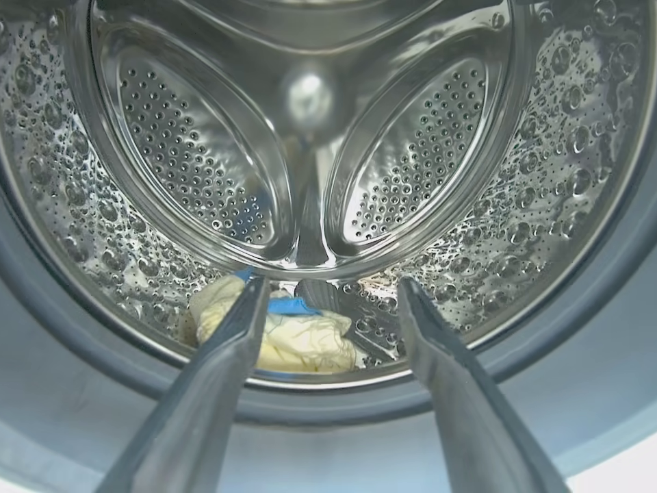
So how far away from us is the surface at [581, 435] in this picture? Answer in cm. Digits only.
14.6
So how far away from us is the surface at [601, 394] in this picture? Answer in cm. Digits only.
14.5
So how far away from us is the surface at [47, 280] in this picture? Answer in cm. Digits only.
17.9
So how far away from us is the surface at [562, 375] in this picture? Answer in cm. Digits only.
15.9
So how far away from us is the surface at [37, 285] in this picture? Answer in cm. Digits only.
17.4
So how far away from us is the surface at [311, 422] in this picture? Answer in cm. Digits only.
20.4
